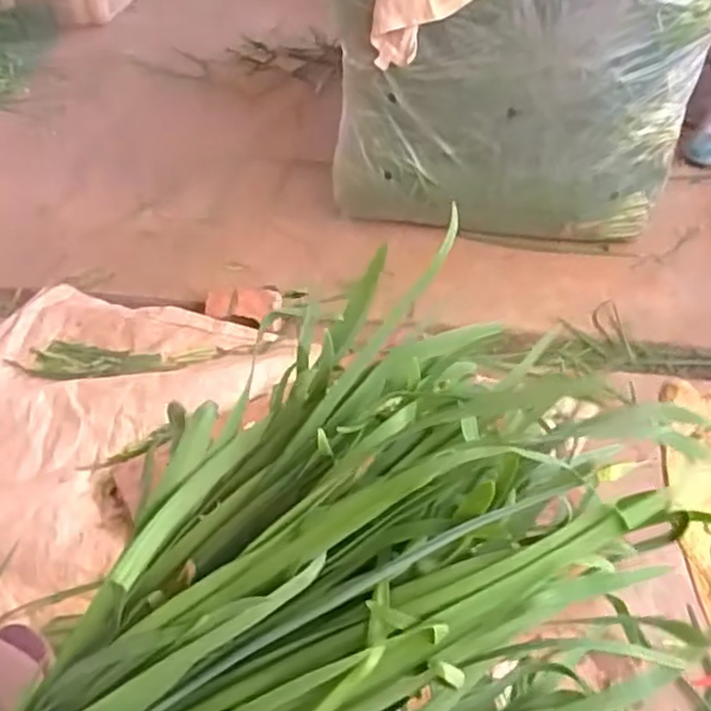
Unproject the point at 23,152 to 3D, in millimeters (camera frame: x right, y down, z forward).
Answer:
(-770, -473, 1651)

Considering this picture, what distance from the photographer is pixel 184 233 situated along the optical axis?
56.92 inches

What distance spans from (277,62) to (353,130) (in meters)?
0.920

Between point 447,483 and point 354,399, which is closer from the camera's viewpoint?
point 447,483

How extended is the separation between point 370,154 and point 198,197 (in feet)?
1.251

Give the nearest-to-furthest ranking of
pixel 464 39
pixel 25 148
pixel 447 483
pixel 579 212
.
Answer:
pixel 447 483
pixel 464 39
pixel 579 212
pixel 25 148

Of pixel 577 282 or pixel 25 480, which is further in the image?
pixel 577 282

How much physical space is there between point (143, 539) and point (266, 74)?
194.2 cm

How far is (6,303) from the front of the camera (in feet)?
4.277

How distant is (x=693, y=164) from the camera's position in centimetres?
151.2

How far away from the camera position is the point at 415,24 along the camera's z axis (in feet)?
3.737

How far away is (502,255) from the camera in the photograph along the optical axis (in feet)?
4.263

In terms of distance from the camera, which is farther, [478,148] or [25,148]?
[25,148]

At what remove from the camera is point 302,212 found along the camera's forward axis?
1.414 m

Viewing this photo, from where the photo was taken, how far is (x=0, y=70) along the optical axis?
2148 mm

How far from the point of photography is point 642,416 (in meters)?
0.285

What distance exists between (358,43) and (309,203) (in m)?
0.315

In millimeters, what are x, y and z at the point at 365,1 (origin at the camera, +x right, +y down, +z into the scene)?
(17, -572, 1143)

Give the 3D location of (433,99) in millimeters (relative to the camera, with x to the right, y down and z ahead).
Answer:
(133, -437, 1212)

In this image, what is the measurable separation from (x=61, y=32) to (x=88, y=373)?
190.9cm

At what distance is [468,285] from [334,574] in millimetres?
1026

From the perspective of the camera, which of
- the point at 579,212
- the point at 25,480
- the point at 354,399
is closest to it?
the point at 354,399

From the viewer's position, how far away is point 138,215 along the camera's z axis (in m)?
1.435
